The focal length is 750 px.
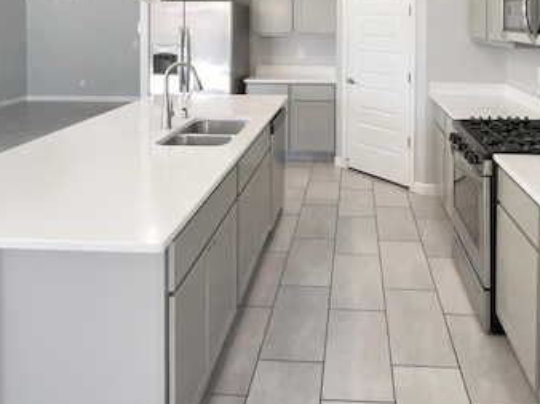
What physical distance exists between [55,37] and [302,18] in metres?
6.71

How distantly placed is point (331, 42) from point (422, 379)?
20.9 feet

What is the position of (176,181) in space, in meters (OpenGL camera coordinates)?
(-0.32, 0.07, -2.68)

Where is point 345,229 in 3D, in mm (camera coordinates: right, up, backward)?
(545, -196, -5374)

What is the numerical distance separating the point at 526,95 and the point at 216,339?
11.5ft

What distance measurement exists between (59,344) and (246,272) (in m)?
1.66

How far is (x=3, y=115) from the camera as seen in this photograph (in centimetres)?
1195

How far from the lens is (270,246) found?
4.91 metres

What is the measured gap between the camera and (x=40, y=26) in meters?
13.7

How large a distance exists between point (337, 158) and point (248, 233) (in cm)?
421

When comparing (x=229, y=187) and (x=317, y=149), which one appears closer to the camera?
(x=229, y=187)

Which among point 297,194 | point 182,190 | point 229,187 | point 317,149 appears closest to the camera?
point 182,190

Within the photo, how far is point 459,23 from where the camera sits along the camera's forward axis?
6.36m

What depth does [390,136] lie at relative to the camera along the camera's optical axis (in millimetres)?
6917

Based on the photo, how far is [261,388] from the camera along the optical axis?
290 centimetres

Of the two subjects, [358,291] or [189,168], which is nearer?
[189,168]

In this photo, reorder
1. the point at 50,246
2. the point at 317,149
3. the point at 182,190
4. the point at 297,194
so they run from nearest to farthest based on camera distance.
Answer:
1. the point at 50,246
2. the point at 182,190
3. the point at 297,194
4. the point at 317,149

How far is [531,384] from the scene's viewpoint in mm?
2587

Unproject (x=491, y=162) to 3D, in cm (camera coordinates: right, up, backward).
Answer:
(98, 18, -329)

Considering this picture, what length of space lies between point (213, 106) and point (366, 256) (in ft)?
4.82

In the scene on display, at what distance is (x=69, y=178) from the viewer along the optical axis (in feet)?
9.07

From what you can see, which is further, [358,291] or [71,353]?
[358,291]

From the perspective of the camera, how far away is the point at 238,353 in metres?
3.24
